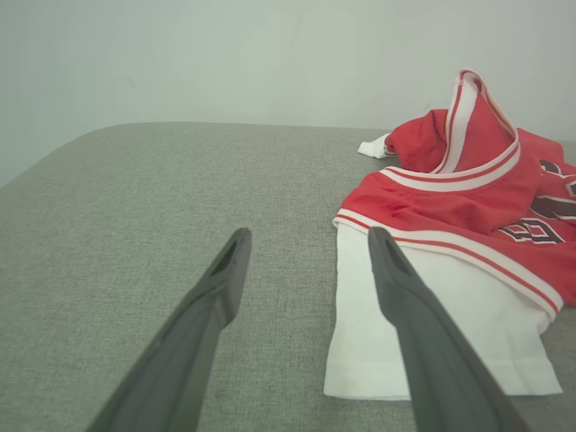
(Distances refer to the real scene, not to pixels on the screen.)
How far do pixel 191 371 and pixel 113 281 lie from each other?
0.17 metres

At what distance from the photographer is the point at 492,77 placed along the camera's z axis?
561 millimetres

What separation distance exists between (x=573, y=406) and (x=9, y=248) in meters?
0.40

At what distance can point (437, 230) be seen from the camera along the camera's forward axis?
204 millimetres

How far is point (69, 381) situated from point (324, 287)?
0.504ft

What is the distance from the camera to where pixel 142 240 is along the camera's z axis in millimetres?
234

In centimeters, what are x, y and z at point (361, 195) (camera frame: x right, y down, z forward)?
(6.2, -1.7, 24.4)

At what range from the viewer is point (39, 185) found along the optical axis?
312mm

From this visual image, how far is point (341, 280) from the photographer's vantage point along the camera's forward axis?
196 mm

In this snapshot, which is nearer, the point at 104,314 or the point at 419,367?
the point at 419,367

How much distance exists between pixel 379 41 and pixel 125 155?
478mm

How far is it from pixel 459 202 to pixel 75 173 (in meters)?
0.38

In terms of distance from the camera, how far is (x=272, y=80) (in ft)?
1.91

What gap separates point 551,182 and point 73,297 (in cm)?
37.5

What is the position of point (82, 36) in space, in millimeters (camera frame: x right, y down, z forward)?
(-373, -327, 545)

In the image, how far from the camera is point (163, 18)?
528 millimetres

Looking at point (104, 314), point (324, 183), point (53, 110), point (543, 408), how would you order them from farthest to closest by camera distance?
point (53, 110), point (324, 183), point (104, 314), point (543, 408)

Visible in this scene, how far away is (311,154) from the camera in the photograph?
34.9 centimetres

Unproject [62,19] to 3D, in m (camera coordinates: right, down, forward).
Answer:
(-0.401, -0.349, 0.530)

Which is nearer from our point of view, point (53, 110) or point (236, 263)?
point (236, 263)

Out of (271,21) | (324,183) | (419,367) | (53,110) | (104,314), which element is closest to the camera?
(419,367)

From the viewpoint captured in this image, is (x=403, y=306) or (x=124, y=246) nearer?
(x=403, y=306)

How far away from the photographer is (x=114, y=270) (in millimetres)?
211
